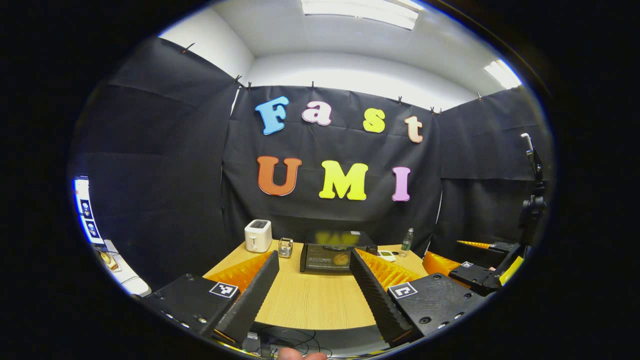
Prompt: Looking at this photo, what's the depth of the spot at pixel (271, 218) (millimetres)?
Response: 1003 millimetres.

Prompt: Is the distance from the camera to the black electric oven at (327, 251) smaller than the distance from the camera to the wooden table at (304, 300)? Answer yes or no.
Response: No.

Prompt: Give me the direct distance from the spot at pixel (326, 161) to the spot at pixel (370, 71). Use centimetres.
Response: 110.7 centimetres.

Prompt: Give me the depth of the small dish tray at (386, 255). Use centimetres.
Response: 75.6 centimetres.

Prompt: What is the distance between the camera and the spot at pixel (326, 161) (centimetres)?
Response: 105.8 centimetres.

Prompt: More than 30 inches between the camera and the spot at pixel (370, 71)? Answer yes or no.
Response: Yes.

